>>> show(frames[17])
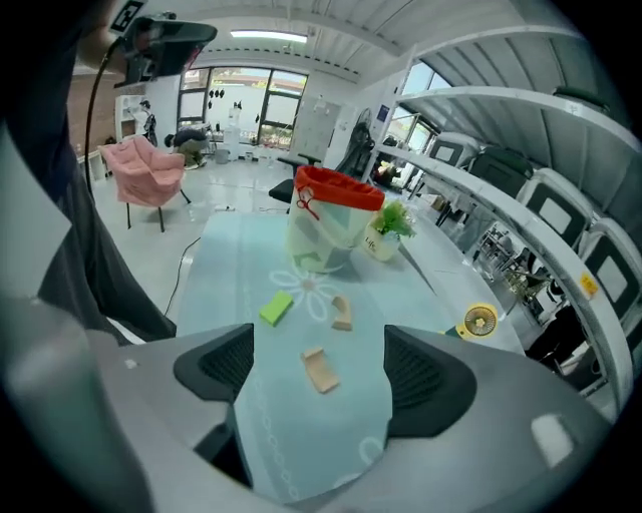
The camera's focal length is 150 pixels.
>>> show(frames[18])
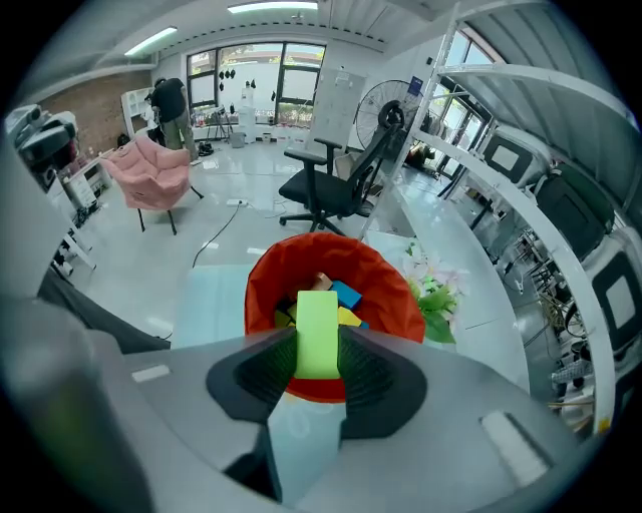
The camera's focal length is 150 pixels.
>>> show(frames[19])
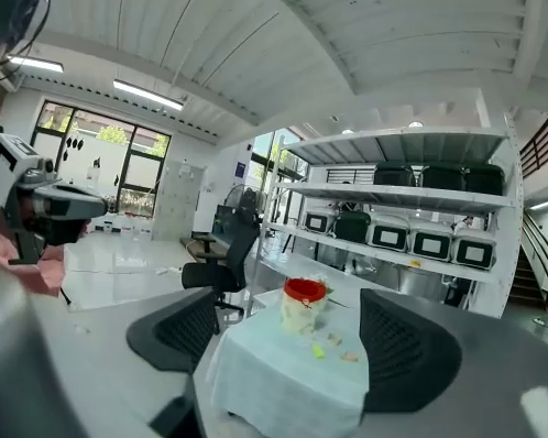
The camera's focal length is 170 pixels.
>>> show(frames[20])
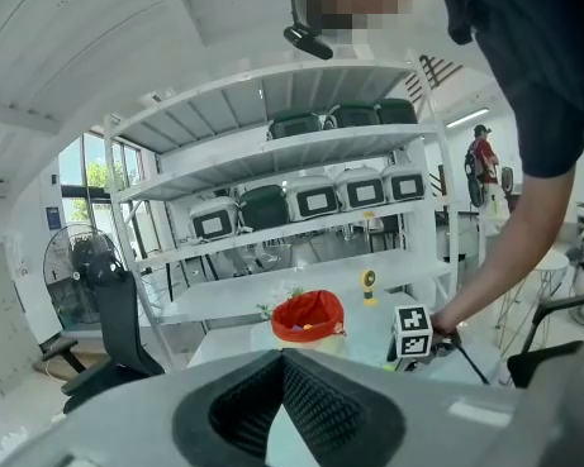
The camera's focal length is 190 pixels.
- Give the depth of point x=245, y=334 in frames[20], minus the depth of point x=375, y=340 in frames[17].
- 1173 millimetres
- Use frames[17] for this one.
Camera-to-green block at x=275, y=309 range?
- 237 millimetres
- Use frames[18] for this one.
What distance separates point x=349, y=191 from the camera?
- 894 millimetres
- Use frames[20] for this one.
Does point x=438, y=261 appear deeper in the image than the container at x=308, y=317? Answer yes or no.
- yes
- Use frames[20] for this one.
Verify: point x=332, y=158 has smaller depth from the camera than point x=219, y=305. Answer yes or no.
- no
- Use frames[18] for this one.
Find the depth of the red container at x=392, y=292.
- 174 millimetres
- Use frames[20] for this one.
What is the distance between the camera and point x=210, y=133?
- 1358 millimetres
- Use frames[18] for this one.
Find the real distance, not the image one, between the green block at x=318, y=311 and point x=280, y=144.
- 3890 millimetres
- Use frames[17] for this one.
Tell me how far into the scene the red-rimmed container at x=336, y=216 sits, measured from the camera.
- 250 millimetres
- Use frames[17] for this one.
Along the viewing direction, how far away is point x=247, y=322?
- 219 millimetres
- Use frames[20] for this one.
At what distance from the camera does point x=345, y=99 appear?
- 1293 millimetres
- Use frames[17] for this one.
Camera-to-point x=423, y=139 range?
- 3614 millimetres
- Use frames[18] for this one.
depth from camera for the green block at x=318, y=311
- 109 millimetres
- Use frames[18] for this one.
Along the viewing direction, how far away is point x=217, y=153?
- 2315 millimetres
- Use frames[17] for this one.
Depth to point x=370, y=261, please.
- 430 millimetres
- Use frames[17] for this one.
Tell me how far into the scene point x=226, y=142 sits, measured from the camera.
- 2777 millimetres
